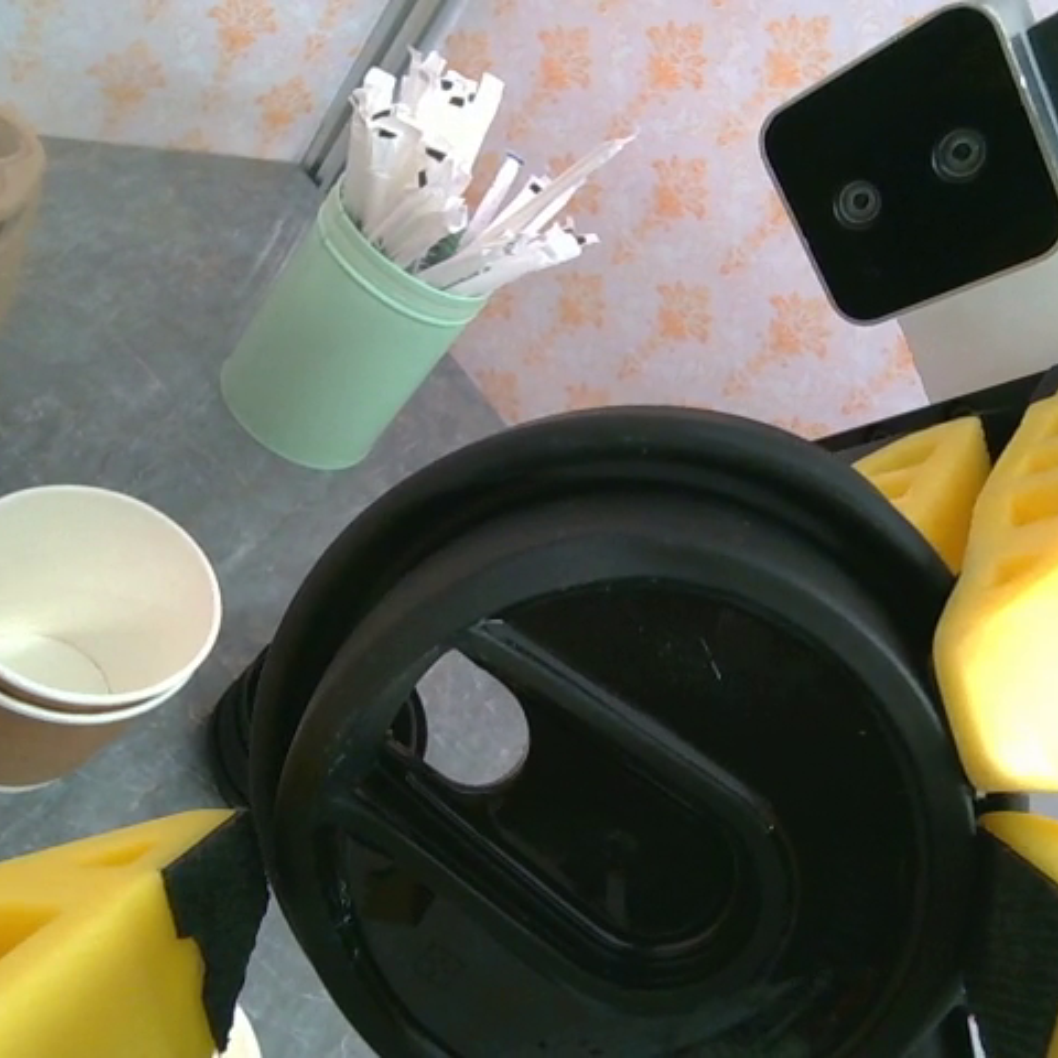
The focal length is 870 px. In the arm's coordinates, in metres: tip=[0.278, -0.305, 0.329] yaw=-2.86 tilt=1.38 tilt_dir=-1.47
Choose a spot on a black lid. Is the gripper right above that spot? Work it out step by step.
Black lid: pixel (629, 772)
Spot straight below the gripper: (606, 851)
Gap right in the picture ≈ -0.002 m
Gap up in the picture ≈ 0.006 m
Picture right, in the arm's axes = (cos(yaw), sin(yaw)) = (cos(-2.86), sin(-2.86)) = (-0.961, -0.278)
Picture up, in the arm's axes = (-sin(yaw), cos(yaw)) = (0.278, -0.961)
Move = gap right * picture right + gap up * picture up = -0.002 * (-0.961, -0.278) + 0.006 * (0.278, -0.961) = (0.004, -0.005) m
Goal = tip + move = (0.278, -0.305) + (0.004, -0.005) = (0.282, -0.310) m
Distance to move = sqrt(0.004^2 + (-0.005)^2) = 0.006 m
Lined up (within 0.02 m)? 0.006 < 0.02, so yes
